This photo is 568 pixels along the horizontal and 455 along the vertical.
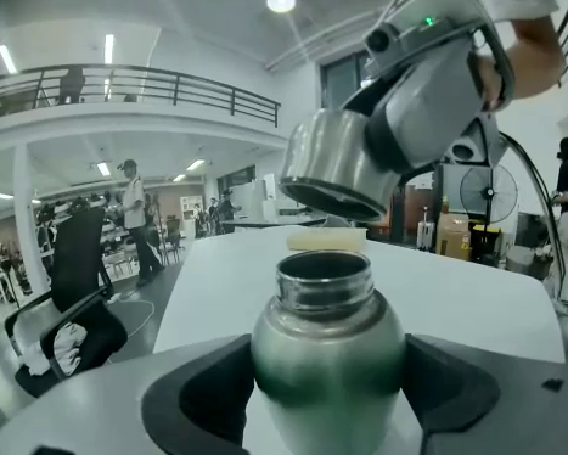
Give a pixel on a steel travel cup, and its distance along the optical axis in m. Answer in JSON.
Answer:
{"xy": [327, 354], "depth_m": 0.055}

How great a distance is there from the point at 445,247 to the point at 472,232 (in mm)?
453

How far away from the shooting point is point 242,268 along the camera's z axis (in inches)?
17.46

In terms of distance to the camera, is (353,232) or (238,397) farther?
(353,232)

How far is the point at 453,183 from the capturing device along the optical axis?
7.498 ft

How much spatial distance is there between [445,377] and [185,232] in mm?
5115

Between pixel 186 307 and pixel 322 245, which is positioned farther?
pixel 322 245

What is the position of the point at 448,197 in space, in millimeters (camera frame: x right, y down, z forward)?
(2749, -613, 2363)

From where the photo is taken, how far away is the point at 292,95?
165.13 inches

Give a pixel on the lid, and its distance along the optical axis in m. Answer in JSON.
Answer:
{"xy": [330, 164], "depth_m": 0.057}

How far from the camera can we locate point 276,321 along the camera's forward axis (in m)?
0.072

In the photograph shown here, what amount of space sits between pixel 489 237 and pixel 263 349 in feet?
9.934

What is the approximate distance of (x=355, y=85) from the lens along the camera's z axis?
340.2 centimetres

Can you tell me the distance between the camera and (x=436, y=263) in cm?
30.9

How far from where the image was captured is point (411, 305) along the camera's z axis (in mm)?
196

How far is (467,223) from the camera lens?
1.837 meters

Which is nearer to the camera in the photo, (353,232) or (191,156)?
(353,232)

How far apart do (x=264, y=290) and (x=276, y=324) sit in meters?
0.257

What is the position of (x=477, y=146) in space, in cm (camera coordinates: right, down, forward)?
(12.7, -6.3, 7.9)
